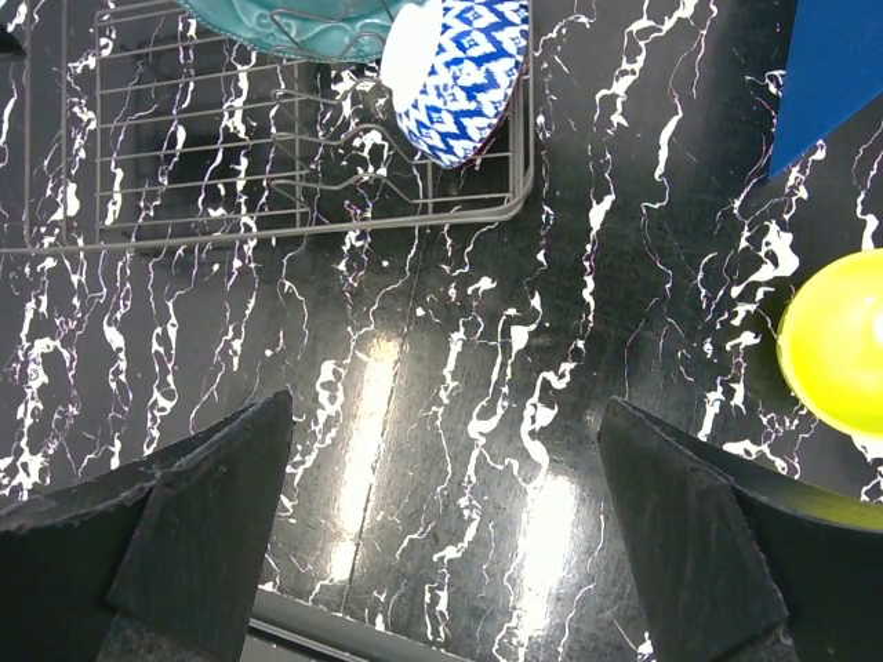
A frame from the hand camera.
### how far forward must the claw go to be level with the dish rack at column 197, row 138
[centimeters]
36.0

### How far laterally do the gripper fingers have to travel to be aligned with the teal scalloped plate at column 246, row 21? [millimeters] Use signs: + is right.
-143

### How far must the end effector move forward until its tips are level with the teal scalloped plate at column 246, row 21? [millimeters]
345

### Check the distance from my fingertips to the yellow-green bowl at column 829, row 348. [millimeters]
318

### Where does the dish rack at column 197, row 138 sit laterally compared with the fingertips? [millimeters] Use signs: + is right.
-217

